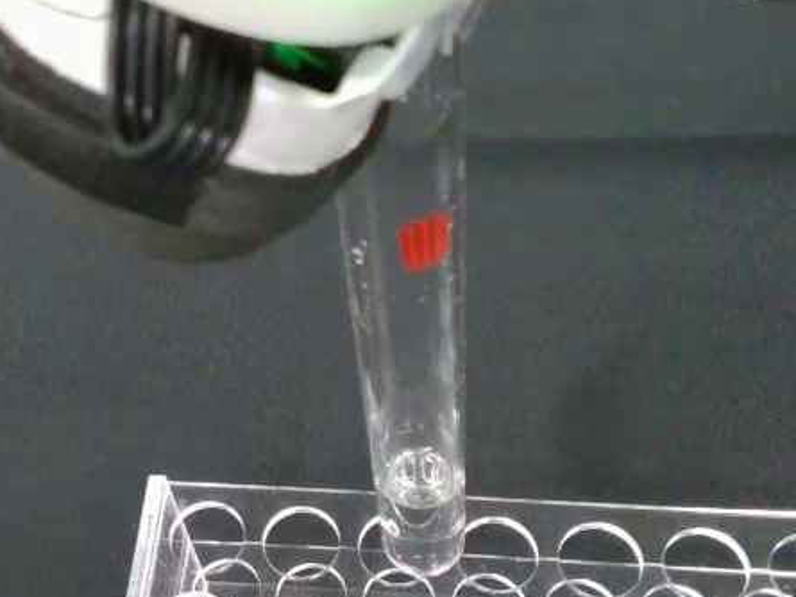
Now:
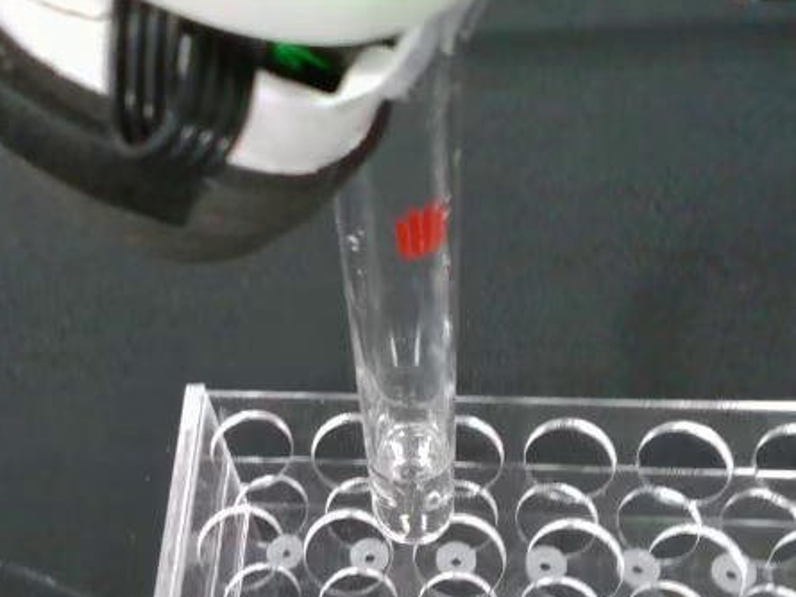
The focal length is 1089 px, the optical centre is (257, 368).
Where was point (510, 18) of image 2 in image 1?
[468, 128]
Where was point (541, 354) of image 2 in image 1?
[486, 447]
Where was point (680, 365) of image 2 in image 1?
[614, 462]
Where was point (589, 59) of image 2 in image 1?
[539, 169]
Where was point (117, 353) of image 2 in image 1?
[88, 433]
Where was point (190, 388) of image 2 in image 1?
[152, 478]
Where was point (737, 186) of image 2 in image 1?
[672, 294]
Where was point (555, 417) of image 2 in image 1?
[488, 515]
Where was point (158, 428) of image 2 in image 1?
[124, 506]
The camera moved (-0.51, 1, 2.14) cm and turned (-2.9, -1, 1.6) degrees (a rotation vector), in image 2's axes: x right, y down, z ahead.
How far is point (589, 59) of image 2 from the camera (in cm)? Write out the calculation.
Match in image 1: (539, 169)
Lens distortion: small
Without the rotation = (539, 169) rotated by (2.9, 1, -1.6) degrees = (556, 102)
Parallax in y = 102 − 59 = 43 px
Pixels from centre = 102 − 368 = -266 px
Depth = (focal length × move down − pixels from centre × move ahead) ÷ parallax = (1089 × 1 − (-266) × 2.14) ÷ 43 = (1089 − (-569.24)) ÷ 43 = 1658.24 ÷ 43 = 38.6 cm
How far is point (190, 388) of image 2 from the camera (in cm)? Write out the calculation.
Match in image 1: (152, 478)
Lens distortion: small
Without the rotation = (152, 478) rotated by (2.9, 1, -1.6) degrees = (174, 425)
Parallax in y = 425 − 388 = 37 px
Pixels from centre = 425 − 368 = 57 px
Depth = (focal length × move down − pixels from centre × move ahead) ÷ parallax = (1089 × 1 − 57 × 2.14) ÷ 37 = (1089 − 121.98) ÷ 37 = 967.02 ÷ 37 = 26.1 cm
